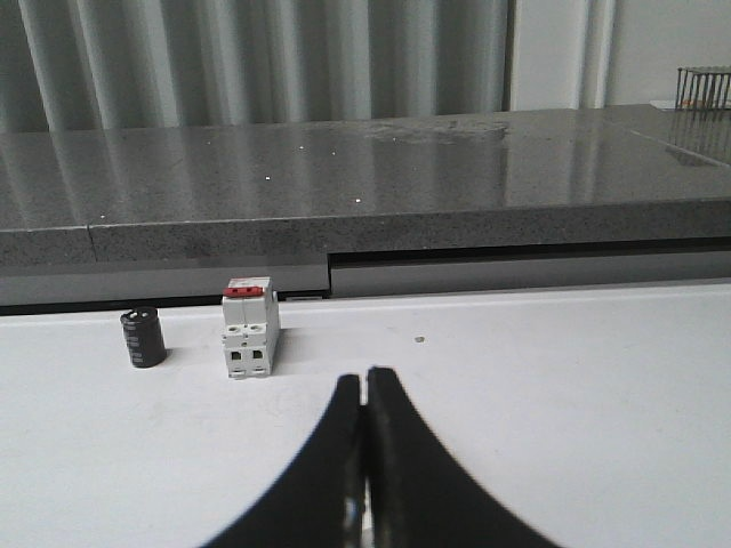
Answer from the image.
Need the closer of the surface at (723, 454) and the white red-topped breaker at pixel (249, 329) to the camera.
the surface at (723, 454)
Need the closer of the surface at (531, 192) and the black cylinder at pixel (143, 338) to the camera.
the black cylinder at pixel (143, 338)
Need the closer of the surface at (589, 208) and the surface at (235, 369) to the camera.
the surface at (235, 369)
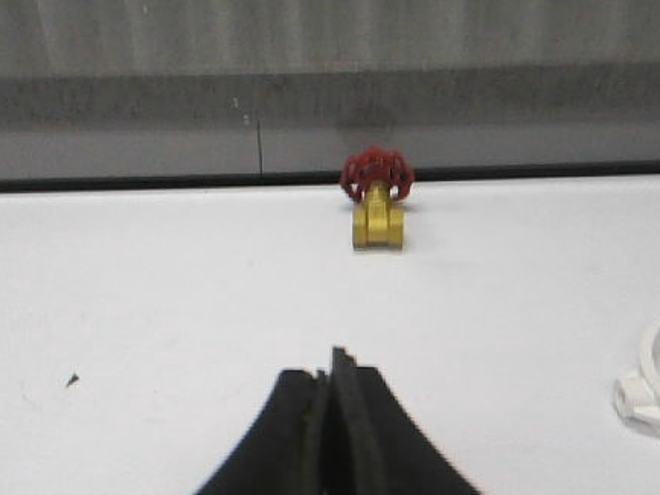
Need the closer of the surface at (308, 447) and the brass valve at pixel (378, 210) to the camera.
the surface at (308, 447)
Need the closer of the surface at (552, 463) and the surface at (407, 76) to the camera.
the surface at (552, 463)
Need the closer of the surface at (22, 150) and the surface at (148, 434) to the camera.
the surface at (148, 434)
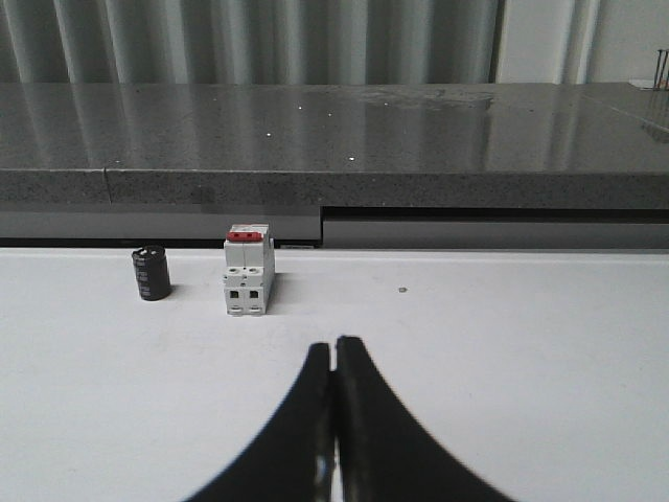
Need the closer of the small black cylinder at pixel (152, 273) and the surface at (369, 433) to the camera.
the surface at (369, 433)
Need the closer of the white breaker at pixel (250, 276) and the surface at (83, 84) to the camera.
the white breaker at pixel (250, 276)
